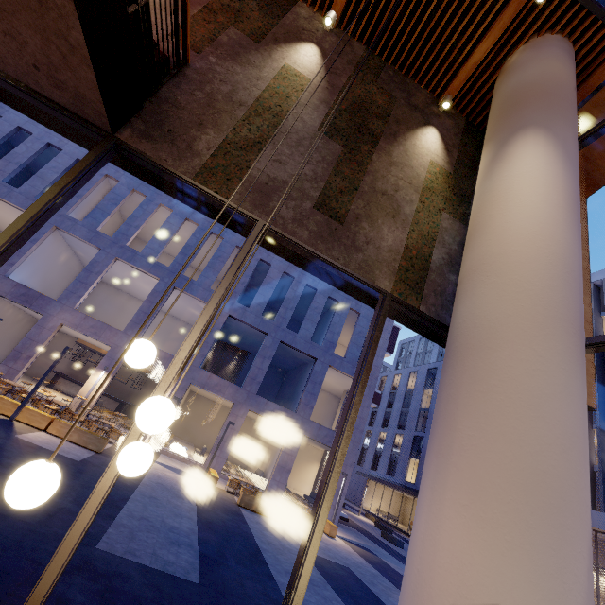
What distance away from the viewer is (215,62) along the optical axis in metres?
4.53

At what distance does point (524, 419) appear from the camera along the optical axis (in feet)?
7.79

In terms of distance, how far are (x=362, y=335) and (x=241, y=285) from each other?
9.98m

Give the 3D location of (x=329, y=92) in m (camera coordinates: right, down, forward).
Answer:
(0.46, -3.60, 5.18)

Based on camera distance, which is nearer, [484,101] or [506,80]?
[506,80]

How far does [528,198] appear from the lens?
350 cm

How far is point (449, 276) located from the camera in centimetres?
471

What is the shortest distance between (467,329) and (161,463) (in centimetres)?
1588

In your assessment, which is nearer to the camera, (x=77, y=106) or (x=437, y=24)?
(x=77, y=106)

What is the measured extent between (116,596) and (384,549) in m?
18.7

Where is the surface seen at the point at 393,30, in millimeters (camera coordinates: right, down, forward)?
(1762, -5250, 5844)

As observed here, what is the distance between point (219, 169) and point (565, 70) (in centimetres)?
559

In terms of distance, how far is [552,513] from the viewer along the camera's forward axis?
6.82 feet

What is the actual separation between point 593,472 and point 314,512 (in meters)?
30.1

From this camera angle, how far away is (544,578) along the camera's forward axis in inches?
75.7

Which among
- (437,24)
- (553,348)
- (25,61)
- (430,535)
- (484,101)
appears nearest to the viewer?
(430,535)

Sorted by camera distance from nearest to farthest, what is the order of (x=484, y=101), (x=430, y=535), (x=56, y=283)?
(x=430, y=535), (x=484, y=101), (x=56, y=283)

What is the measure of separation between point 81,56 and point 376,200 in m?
3.81

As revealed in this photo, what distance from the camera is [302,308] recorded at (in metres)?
27.6

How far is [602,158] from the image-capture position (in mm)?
6387

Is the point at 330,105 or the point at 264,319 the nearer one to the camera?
the point at 330,105

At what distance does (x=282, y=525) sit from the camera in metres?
12.9

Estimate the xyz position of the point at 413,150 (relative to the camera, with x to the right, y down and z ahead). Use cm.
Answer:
(199, -272, 543)
